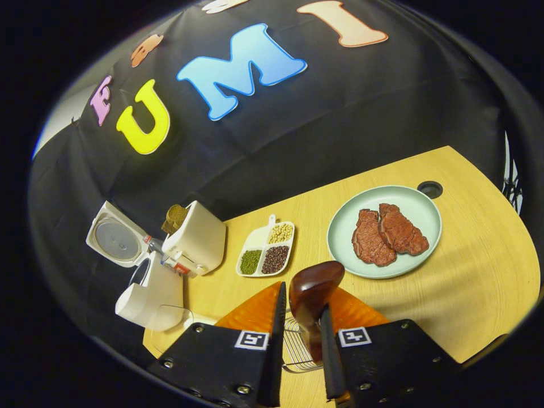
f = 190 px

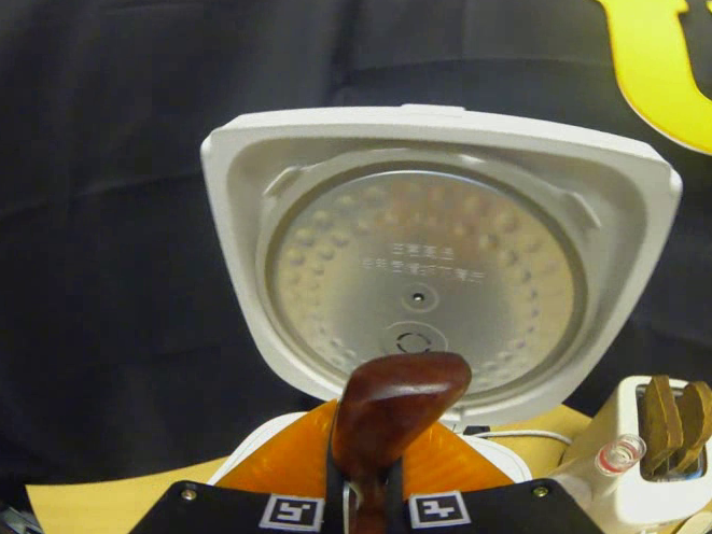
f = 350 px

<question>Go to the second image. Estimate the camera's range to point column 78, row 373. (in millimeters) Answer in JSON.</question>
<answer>{"answer_mm": 622}</answer>
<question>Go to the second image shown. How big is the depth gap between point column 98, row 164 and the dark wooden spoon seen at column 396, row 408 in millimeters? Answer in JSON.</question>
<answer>{"answer_mm": 455}</answer>
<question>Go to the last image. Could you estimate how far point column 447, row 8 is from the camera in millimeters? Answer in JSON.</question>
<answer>{"answer_mm": 429}</answer>
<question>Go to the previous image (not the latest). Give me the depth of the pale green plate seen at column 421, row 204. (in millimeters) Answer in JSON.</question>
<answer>{"answer_mm": 243}</answer>
